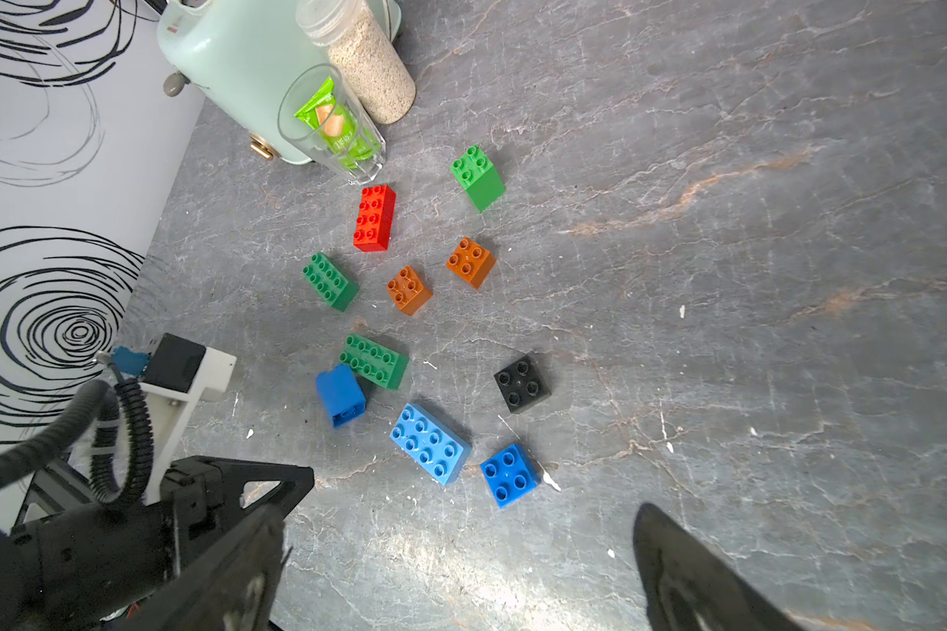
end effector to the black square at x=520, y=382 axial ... 163 millimeters.
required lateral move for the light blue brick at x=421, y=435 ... Left.
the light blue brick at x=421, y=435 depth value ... 298 millimeters.
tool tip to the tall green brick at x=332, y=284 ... 326 millimeters.
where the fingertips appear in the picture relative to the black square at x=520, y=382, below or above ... Below.
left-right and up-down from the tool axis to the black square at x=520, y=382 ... 45 millimeters right and 76 millimeters down.
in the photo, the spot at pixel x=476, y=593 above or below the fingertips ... Below.
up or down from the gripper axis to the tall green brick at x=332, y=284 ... Down.
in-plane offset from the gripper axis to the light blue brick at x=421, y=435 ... 33 millimeters left and 127 millimeters down.
